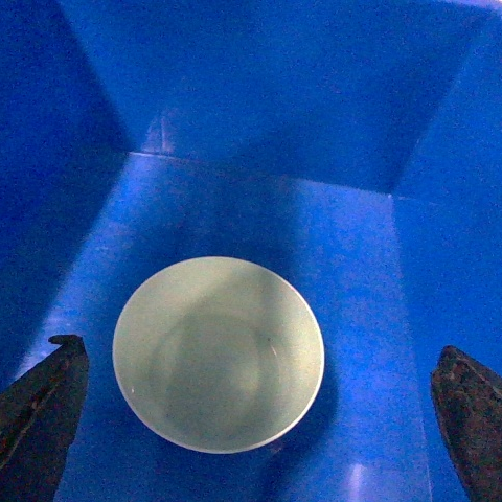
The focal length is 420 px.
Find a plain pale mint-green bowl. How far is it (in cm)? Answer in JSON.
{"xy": [218, 355], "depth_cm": 27.9}
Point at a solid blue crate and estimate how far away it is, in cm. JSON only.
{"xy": [247, 94], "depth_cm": 35.0}
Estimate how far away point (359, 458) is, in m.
0.25
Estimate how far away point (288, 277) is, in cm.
33.2
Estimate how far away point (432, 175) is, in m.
0.32
